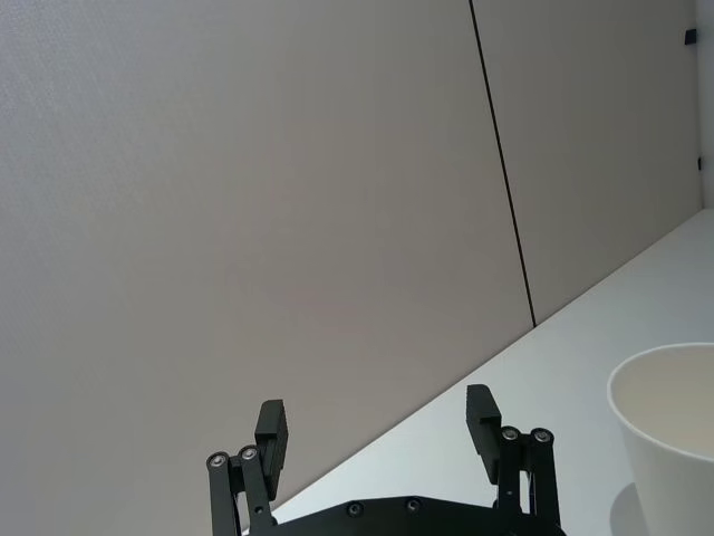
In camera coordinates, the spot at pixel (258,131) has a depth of 337 millimeters.
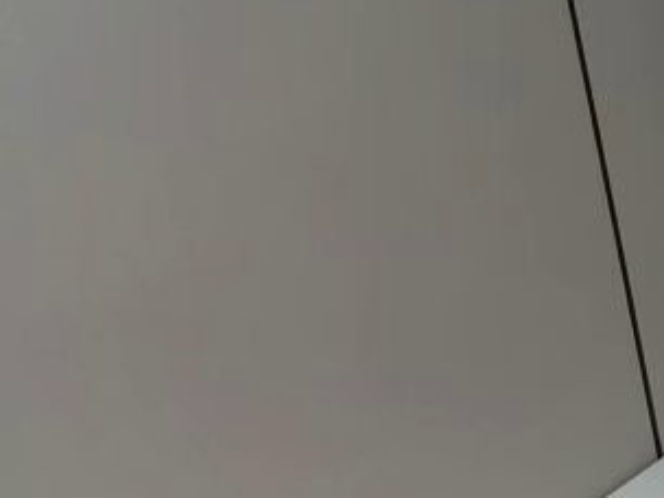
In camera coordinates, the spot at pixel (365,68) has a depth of 402 millimeters.
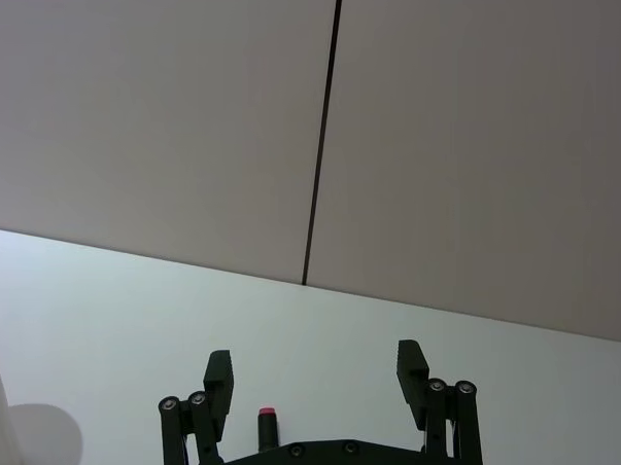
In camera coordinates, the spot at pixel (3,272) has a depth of 413 millimeters.
